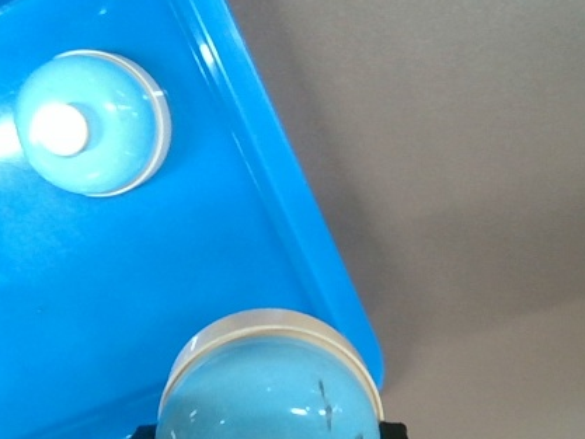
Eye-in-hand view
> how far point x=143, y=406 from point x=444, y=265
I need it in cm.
Close to 17.5 centimetres.
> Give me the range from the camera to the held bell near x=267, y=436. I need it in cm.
Estimated at 12.3 centimetres.
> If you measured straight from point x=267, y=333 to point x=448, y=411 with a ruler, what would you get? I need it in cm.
Around 18.0 centimetres.
